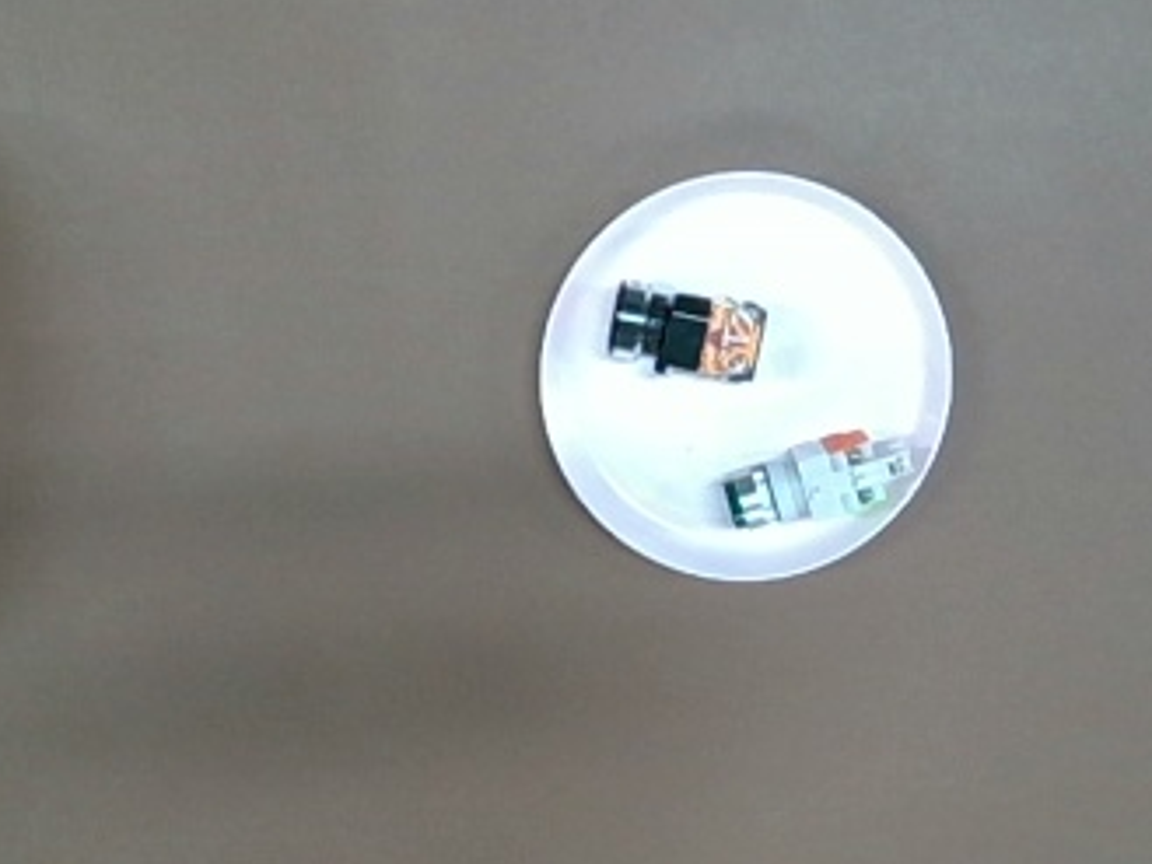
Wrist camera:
Query: Checking: how far is the small white plate at 653,442 from my camera right now?
Result: 63.0 centimeters from the camera.
Query: how wide would u say the small white plate at 653,442 is
Result: 18.6 centimeters
